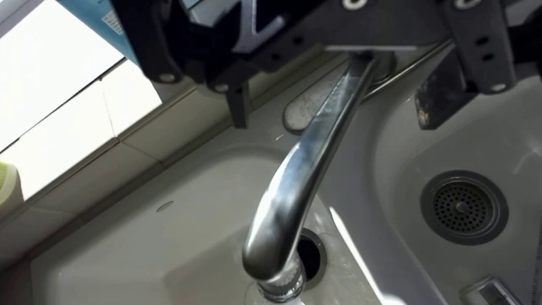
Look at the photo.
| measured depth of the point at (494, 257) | 0.310 meters |
